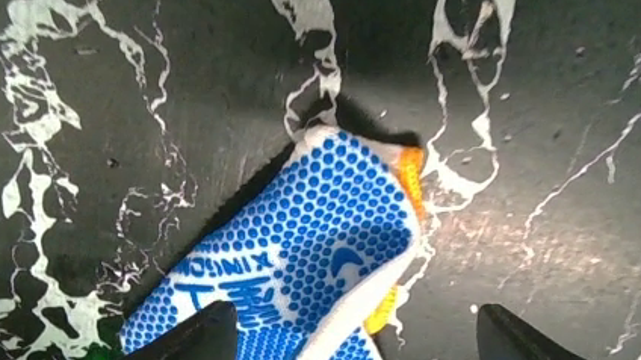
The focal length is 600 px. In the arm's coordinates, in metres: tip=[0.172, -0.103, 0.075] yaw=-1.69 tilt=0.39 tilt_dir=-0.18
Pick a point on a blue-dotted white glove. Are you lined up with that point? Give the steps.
Blue-dotted white glove: pixel (318, 250)
Where the gripper would land: (354, 224)
Offset right in the picture ≈ -0.012 m
Offset up in the picture ≈ -0.008 m
Picture right, in the arm's axes = (cos(yaw), sin(yaw)) = (cos(-1.69), sin(-1.69)) = (-0.119, -0.993)
Picture up, in the arm's axes = (-sin(yaw), cos(yaw)) = (0.993, -0.119)
Move = offset right × picture right + offset up × picture up = -0.012 × (-0.119, -0.993) + (-0.008) × (0.993, -0.119) = (-0.007, 0.013) m
Goal = tip + move = (0.172, -0.103) + (-0.007, 0.013) = (0.165, -0.090) m
Distance to move = √((-0.007)² + 0.013²) = 0.015 m
Lined up (within 0.02 m)? 0.015 < 0.02, so yes
